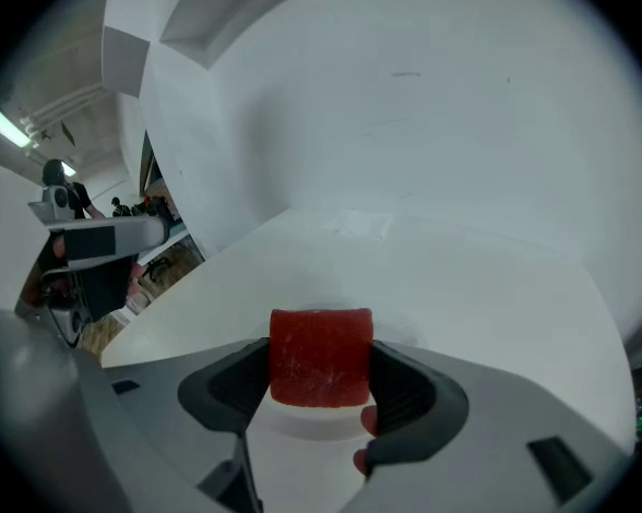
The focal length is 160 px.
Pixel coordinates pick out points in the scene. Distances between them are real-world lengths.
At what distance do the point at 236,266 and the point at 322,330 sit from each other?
266mm

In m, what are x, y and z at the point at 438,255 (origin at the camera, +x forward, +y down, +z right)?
(0.218, -0.001, 0.177)

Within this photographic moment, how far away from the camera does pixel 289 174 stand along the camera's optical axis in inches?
16.66

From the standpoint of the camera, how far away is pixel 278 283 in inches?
9.50

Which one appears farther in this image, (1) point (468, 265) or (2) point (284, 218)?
(2) point (284, 218)

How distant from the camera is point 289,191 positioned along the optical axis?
0.462m

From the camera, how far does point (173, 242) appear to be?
0.715 meters

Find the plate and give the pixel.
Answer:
(336, 425)

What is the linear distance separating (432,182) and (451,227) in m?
0.093

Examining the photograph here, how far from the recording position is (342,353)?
0.268 ft

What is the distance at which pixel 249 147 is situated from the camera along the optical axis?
1.431 feet

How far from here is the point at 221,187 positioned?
509mm

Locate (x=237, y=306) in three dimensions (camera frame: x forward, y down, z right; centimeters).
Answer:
(21.7, 7.1, -11.9)

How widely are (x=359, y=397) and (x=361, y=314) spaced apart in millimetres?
49

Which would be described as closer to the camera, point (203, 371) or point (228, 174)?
point (203, 371)

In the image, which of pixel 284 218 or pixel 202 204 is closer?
pixel 284 218

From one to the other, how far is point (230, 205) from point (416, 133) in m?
0.599

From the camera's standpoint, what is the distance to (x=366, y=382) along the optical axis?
0.077 metres
